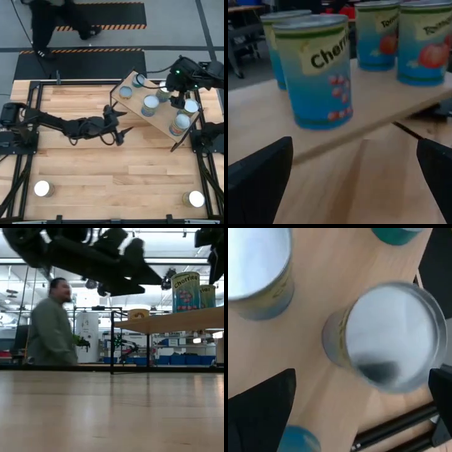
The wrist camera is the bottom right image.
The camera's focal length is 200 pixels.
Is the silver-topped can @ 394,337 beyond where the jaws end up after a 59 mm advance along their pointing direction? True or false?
False.

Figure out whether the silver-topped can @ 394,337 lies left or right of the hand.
right

